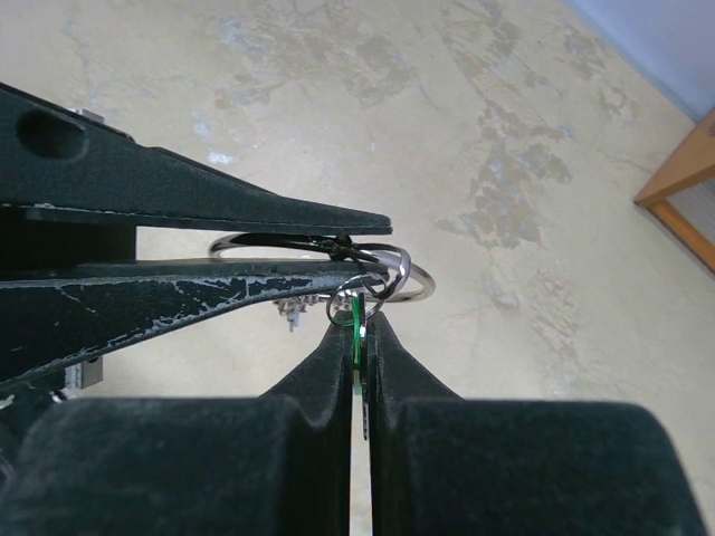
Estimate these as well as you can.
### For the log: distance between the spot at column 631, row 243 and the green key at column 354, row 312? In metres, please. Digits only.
0.469

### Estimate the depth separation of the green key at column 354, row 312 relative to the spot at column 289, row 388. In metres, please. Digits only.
0.046

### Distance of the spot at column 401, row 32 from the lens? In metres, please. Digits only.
0.509

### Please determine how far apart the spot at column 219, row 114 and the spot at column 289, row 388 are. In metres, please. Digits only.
0.444

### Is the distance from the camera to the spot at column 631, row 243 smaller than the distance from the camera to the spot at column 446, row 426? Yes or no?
no

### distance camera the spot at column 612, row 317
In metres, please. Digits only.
0.464

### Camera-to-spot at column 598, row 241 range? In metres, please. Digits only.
0.482

